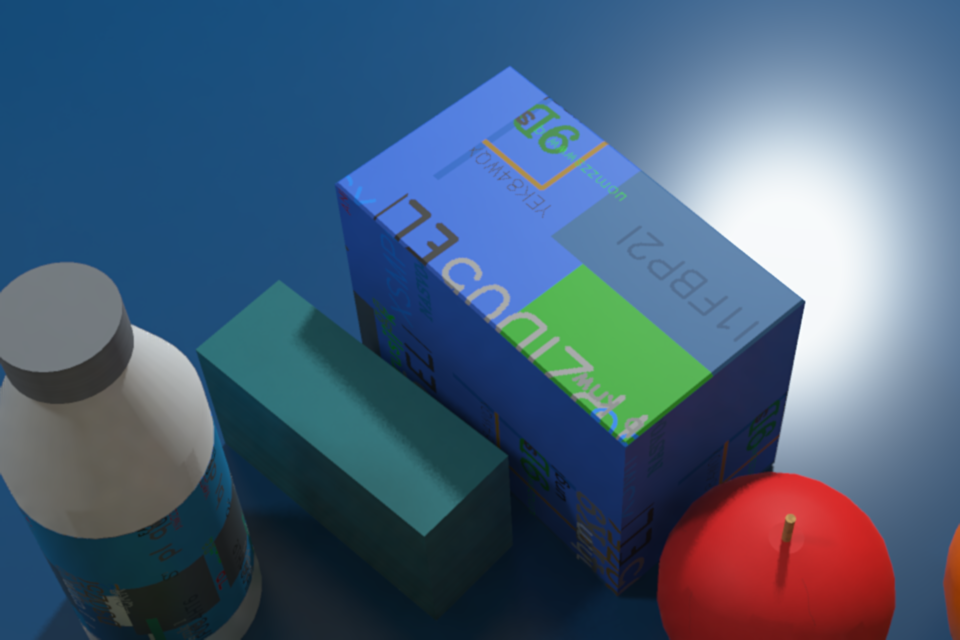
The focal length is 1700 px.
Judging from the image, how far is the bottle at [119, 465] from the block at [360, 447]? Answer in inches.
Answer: About 3.2 inches.
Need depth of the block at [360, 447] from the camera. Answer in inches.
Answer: 18.0 inches from the camera.
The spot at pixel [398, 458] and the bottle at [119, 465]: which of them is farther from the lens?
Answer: The spot at pixel [398, 458] is further away.
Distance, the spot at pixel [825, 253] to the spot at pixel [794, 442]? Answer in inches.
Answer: They're about 2.9 inches apart.
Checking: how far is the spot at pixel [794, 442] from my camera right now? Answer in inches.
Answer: I'd estimate 20.1 inches.
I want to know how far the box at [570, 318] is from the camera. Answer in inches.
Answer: 17.3 inches.
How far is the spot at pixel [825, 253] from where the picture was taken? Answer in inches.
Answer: Roughly 21.7 inches.
